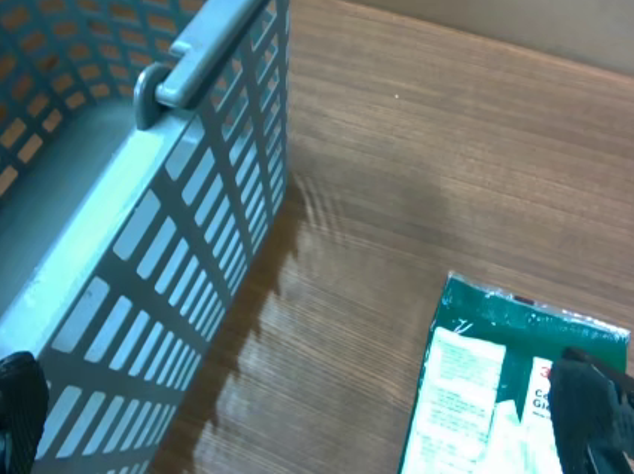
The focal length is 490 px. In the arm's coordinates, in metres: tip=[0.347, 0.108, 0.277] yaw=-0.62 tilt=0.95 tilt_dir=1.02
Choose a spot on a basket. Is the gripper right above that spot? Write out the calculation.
Basket: at (54, 190)
Spot straight below the gripper: (335, 442)
Offset right in the image ≈ -0.247 m
Offset up in the image ≈ 0.201 m
Image right, in the arm's axes = (cos(yaw), sin(yaw)) = (cos(-0.62), sin(-0.62)) = (0.814, -0.581)
Image up, in the arm's axes = (-sin(yaw), cos(yaw)) = (0.581, 0.814)
Move = offset right · image right + offset up · image up = -0.247 · (0.814, -0.581) + 0.201 · (0.581, 0.814) = (-0.084, 0.307) m
Goal = tip + move = (0.347, 0.108) + (-0.084, 0.307) = (0.263, 0.415) m
Distance to move = √((-0.084)² + 0.307²) = 0.318 m
Lined up (within 0.02 m)? 0.318 ≥ 0.02, so no
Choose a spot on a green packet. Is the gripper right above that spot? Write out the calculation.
Green packet: at (500, 335)
Spot straight below the gripper: (335, 442)
Offset right in the image ≈ 0.125 m
Offset up in the image ≈ 0.072 m
Image right, in the arm's axes = (cos(yaw), sin(yaw)) = (cos(-0.62), sin(-0.62)) = (0.814, -0.581)
Image up, in the arm's axes = (-sin(yaw), cos(yaw)) = (0.581, 0.814)
Move = offset right · image right + offset up · image up = 0.125 · (0.814, -0.581) + 0.072 · (0.581, 0.814) = (0.144, -0.014) m
Goal = tip + move = (0.347, 0.108) + (0.144, -0.014) = (0.491, 0.094) m
Distance to move = √(0.144² + (-0.014)²) = 0.145 m
Lined up (within 0.02 m)? 0.145 ≥ 0.02, so no
